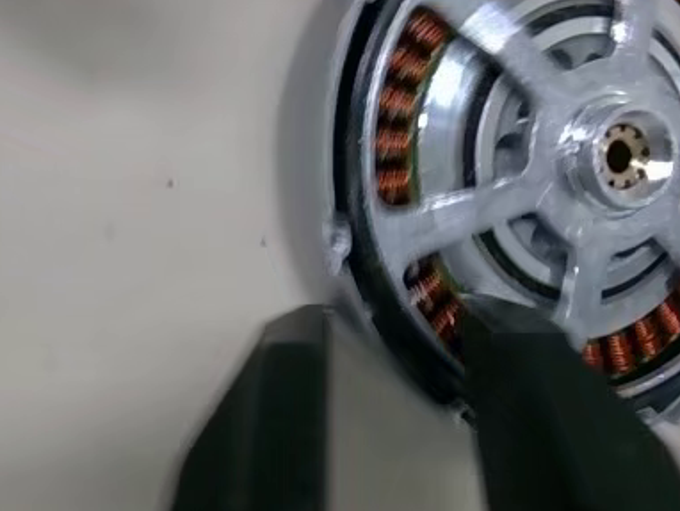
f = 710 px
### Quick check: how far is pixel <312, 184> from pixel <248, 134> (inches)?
0.5 in.

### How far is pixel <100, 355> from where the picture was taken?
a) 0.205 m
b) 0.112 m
b) 0.112 m

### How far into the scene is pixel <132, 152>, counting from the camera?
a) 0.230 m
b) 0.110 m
b) 0.110 m

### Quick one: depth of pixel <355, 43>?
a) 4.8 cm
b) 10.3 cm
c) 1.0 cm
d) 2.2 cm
b) 10.3 cm

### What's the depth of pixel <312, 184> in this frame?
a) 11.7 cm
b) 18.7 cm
a) 11.7 cm

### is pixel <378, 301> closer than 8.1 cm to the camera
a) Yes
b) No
b) No

